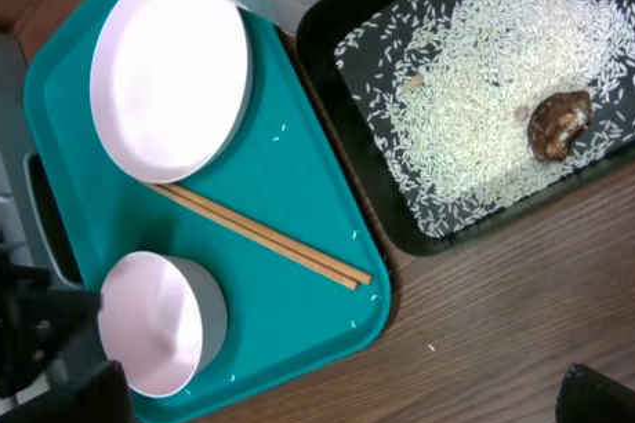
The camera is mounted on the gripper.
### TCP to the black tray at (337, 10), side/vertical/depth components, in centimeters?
0.5 cm left, then 7.7 cm up, then 27.1 cm forward

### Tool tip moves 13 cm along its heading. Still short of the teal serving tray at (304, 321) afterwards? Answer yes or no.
yes

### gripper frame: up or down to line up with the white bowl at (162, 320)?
down

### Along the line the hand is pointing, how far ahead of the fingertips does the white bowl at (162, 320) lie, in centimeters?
26.6 cm

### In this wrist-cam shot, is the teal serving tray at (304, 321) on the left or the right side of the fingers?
left

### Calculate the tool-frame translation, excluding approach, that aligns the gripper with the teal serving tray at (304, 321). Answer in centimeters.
3.1 cm left, then 14.8 cm down

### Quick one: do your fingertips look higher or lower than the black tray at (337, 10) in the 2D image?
lower

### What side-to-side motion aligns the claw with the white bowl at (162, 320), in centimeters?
16.8 cm left

